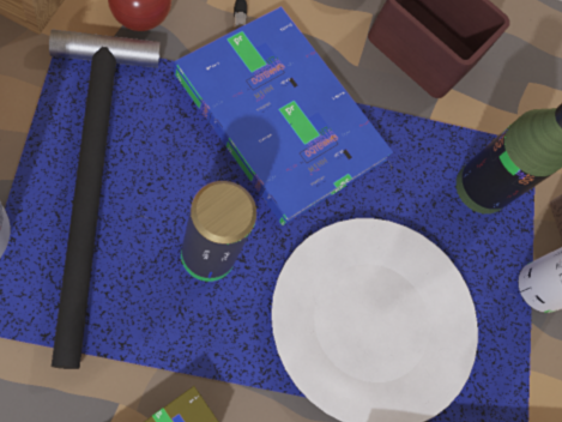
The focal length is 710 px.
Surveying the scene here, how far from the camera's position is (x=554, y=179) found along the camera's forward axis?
2.599ft

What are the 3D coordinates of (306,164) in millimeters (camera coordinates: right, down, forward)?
(25, -46, 714)

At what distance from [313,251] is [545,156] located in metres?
0.226

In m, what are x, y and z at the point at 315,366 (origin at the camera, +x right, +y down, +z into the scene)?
(0.032, 0.144, 0.658)

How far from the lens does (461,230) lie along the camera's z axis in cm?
74.6

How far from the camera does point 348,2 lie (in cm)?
81.8

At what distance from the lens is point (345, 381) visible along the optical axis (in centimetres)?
66.2

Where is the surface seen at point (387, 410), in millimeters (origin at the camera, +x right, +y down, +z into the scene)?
(97, 183, 656)

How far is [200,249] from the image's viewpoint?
587 mm

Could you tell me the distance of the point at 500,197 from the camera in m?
0.713

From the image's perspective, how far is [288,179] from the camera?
27.74 inches

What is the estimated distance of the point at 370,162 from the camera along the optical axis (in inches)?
28.70

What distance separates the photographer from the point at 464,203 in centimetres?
75.7
